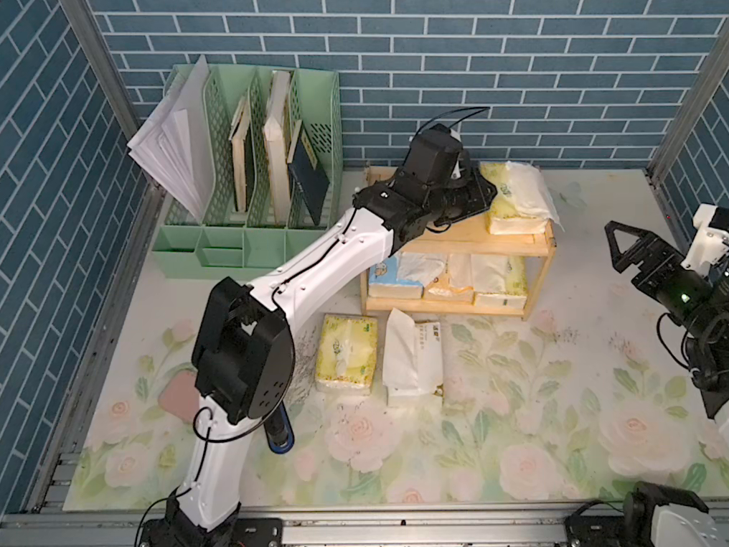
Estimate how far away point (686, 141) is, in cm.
117.7
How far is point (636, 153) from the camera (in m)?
1.245
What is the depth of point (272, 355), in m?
0.502
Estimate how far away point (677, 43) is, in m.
1.027
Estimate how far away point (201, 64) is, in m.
1.018
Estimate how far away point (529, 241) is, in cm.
84.4
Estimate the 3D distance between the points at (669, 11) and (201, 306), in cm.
103.3
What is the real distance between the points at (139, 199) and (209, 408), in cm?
82.4
